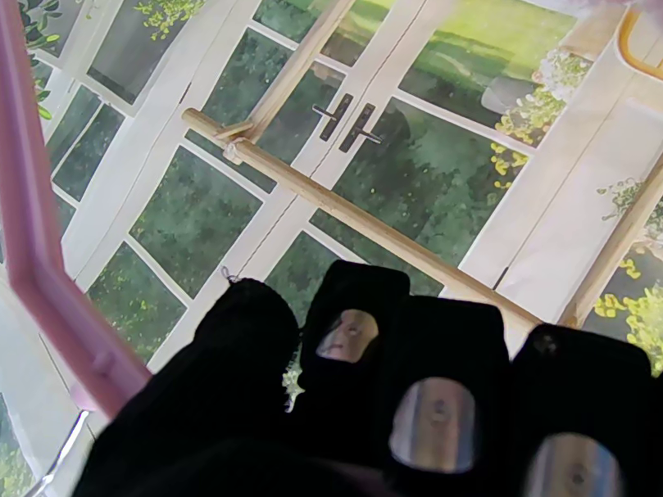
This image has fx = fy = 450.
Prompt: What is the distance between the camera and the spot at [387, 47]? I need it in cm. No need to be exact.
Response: Around 62 centimeters

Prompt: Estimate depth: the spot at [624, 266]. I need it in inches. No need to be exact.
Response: Around 17 inches

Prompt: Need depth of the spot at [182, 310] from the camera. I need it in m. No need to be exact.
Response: Around 0.66 meters

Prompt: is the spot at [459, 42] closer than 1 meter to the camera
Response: Yes

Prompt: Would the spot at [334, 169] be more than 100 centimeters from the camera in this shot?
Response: No

